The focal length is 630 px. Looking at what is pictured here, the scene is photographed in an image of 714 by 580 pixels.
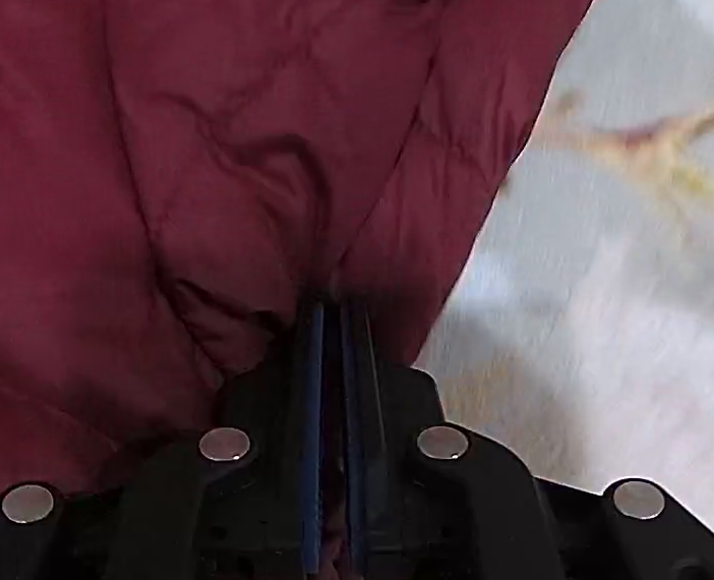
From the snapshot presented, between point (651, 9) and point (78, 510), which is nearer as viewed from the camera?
point (78, 510)

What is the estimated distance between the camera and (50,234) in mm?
89

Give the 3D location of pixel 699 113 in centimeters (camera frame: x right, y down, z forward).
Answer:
(10.7, -5.0, 16.9)

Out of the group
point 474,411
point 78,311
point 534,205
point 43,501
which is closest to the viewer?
point 43,501

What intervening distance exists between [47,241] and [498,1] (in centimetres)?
9.9

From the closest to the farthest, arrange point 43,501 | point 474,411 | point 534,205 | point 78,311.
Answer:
point 43,501, point 78,311, point 474,411, point 534,205

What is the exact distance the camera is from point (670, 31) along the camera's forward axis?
0.586 feet

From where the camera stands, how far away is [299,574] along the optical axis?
7.1cm

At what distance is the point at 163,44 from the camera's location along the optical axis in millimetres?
100

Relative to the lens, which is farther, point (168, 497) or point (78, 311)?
point (78, 311)

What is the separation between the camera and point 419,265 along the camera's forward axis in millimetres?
117

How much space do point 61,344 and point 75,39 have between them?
5.3 centimetres

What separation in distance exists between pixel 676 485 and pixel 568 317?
0.050 metres

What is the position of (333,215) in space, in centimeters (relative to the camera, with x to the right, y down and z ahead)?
(-0.4, -1.3, 10.8)

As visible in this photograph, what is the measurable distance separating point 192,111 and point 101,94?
0.65 inches

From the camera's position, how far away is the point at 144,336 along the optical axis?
0.314ft

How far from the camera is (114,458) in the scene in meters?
0.089

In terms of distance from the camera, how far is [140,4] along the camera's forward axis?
100 millimetres

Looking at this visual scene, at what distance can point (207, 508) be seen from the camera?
7.1 centimetres

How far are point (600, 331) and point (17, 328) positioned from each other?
12.6cm

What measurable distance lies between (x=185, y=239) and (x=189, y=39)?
0.035m

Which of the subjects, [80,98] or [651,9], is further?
[651,9]

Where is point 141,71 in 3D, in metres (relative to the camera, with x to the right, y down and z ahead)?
(-0.037, -0.037, 0.099)
